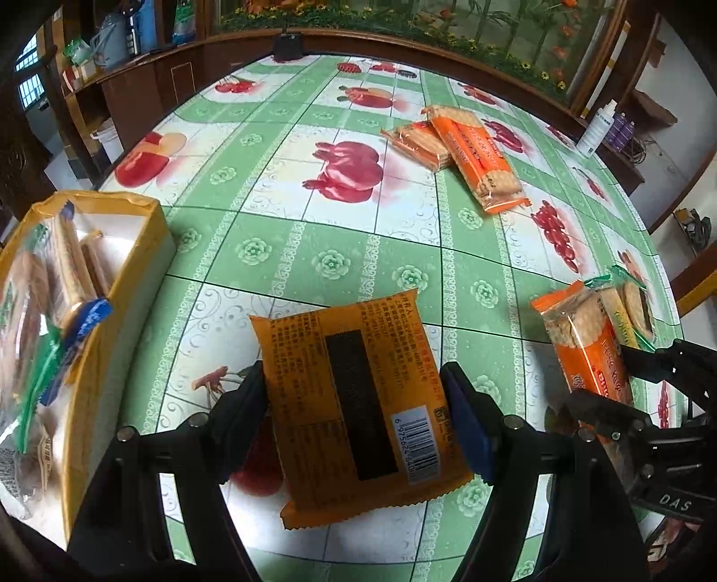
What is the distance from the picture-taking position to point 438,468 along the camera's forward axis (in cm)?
8.4

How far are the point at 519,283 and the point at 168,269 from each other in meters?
0.240

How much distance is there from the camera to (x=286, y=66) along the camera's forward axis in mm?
345

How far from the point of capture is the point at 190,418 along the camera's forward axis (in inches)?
2.74

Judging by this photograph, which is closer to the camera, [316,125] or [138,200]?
[138,200]

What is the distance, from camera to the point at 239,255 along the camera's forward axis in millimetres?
156

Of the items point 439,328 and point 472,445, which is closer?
point 472,445

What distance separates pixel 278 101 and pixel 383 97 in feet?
0.457

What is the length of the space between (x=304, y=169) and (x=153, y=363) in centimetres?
17.5

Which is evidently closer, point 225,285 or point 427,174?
point 225,285

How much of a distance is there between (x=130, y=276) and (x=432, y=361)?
5.70 inches

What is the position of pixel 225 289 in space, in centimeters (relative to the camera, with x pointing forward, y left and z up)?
(14.4, 7.4, 0.3)

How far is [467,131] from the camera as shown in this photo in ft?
0.667

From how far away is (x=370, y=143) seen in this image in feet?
0.761

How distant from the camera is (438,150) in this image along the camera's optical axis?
8.34 inches

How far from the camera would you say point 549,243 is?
205mm

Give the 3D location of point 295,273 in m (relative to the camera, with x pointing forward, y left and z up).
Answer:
(0.156, 0.035, 0.013)

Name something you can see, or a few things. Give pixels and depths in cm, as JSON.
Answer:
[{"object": "orange flat snack packet", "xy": [358, 403], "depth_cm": 9.6}]
